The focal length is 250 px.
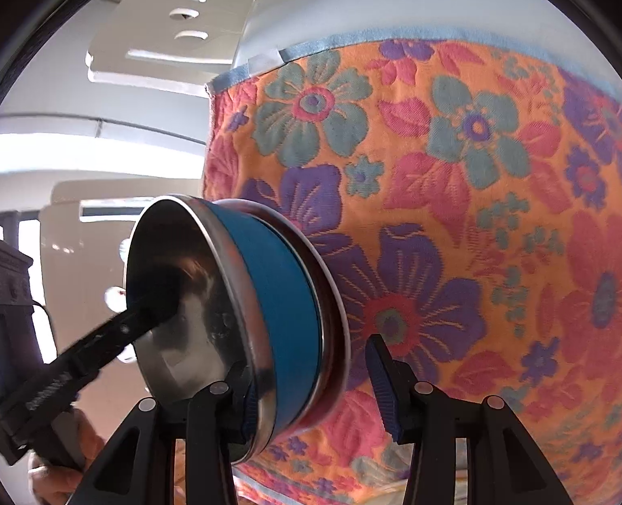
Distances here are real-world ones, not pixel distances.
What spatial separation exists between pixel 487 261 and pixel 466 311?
0.031 m

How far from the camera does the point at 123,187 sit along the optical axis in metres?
0.236

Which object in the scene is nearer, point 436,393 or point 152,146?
point 436,393

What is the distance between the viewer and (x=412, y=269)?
0.440ft

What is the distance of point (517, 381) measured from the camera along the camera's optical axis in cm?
10.1

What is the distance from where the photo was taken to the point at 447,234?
124mm

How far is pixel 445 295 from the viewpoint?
126mm

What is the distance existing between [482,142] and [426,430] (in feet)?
0.481

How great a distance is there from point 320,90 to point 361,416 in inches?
9.49

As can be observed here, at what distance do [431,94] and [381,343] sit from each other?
0.150m

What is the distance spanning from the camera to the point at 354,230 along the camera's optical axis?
0.493 ft

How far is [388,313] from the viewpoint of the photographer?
142 mm

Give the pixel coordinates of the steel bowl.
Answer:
[185, 313]

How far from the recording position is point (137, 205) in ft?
0.832

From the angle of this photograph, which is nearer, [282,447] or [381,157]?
[381,157]

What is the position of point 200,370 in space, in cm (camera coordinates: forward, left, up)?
(13.5, 7.1, -7.4)

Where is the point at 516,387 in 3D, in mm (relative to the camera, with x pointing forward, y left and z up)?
(101, -132, -82)

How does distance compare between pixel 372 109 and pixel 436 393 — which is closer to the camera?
pixel 436 393
